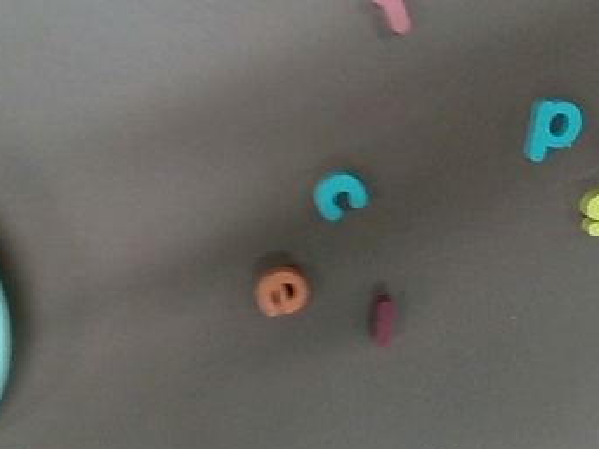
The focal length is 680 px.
From where the picture was taken, the spot at x=542, y=302 is about 38.3 centimetres away.
The spot at x=316, y=259 sits 35.5 centimetres from the camera.
Between the spot at x=533, y=364 and the spot at x=306, y=44, the greater distance from the camera belongs to the spot at x=533, y=364.
Along the camera's viewing axis, the spot at x=381, y=117 is 33.6 centimetres out.
The camera depth at the spot at x=457, y=241 is 36.3 centimetres.
The distance from the camera to the spot at x=573, y=144 is 35.5 centimetres.
